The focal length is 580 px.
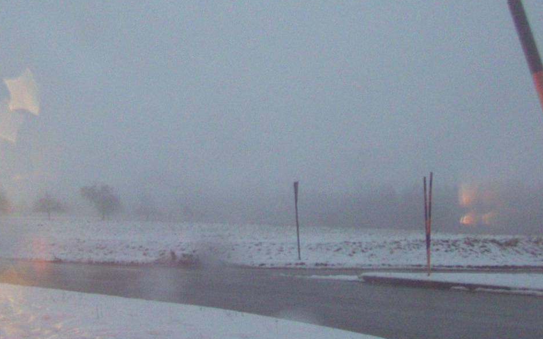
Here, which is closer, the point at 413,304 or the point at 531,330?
the point at 531,330

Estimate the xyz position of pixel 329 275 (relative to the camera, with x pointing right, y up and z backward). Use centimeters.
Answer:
(160, -291, -1630)

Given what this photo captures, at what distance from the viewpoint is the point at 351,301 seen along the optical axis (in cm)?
1022

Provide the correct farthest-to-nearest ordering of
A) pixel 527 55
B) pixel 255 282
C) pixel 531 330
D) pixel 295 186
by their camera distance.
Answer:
pixel 295 186 > pixel 255 282 > pixel 531 330 > pixel 527 55

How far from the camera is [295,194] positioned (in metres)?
21.4

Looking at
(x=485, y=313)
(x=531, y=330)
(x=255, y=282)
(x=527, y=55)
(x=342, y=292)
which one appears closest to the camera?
(x=527, y=55)

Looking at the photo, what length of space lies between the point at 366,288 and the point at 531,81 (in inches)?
410

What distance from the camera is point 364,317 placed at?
28.7ft

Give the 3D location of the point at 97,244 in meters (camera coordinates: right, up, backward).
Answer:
(-7.62, -3.19, -24.41)

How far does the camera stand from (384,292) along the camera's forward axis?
11750 mm

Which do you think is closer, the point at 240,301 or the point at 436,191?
the point at 240,301

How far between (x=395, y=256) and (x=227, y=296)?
14108 millimetres

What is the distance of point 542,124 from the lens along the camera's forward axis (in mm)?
2451

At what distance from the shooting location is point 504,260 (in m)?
25.8

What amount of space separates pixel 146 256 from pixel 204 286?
1140cm

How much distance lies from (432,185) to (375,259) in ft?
34.1

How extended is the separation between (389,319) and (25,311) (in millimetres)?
5180

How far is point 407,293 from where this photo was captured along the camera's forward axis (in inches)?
456

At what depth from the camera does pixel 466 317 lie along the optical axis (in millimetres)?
8687

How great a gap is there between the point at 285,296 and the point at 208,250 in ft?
41.3

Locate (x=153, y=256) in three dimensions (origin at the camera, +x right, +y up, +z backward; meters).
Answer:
(-4.84, -3.44, -22.97)

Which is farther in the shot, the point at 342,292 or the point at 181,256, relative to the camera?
the point at 181,256

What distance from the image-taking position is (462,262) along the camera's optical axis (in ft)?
79.7
